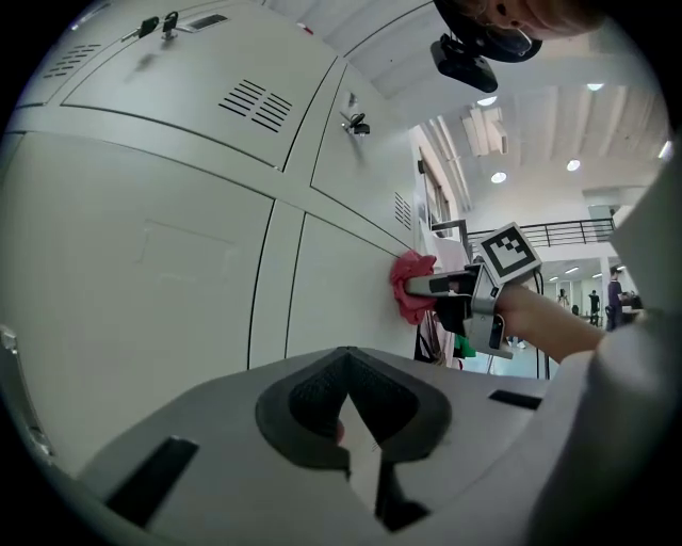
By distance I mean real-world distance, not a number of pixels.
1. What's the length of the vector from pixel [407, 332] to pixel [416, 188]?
36.1 cm.
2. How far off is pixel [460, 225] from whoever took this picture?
256.9 cm.
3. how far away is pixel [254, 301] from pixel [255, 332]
2.4 cm.
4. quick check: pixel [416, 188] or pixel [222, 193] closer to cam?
Pixel [222, 193].
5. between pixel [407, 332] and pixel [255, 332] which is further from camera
Pixel [407, 332].
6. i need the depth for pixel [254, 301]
11.4 cm.
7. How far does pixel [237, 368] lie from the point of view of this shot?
9.8 cm.
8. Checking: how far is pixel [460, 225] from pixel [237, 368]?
349.8 cm.
